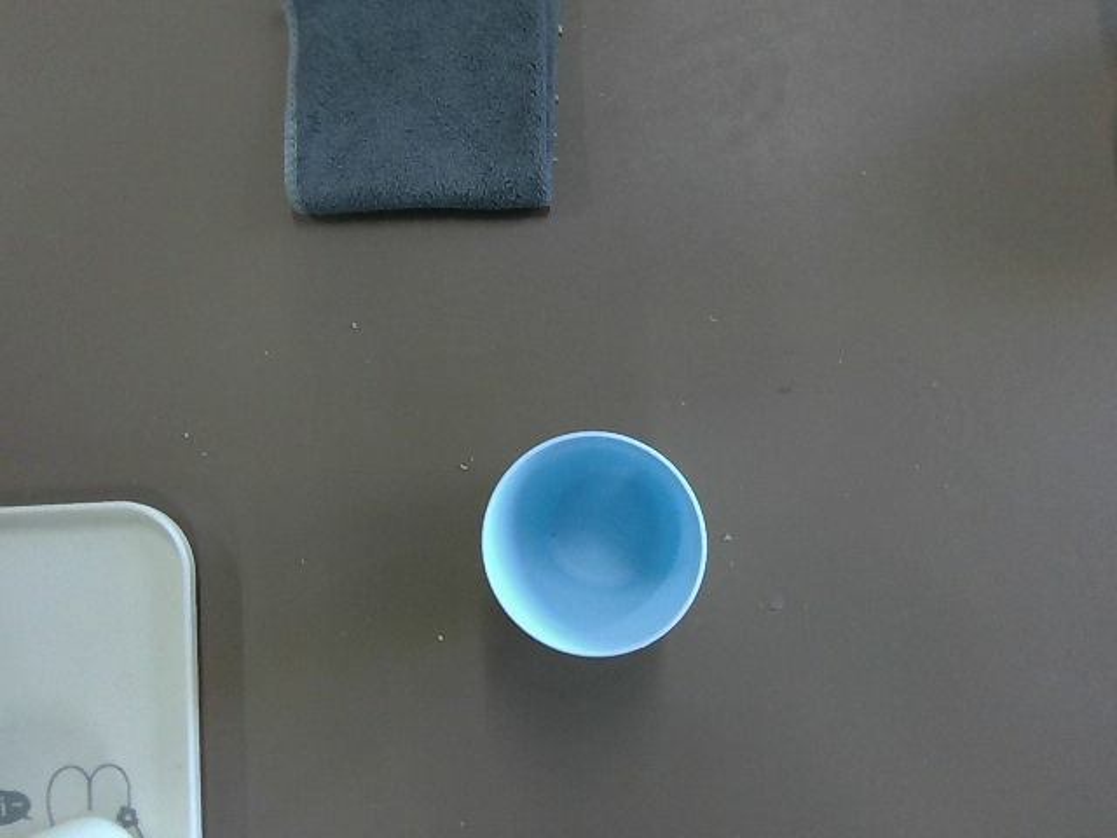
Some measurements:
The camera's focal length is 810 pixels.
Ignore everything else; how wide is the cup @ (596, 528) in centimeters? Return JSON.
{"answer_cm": 7.7}
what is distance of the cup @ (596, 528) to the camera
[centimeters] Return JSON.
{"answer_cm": 35.7}
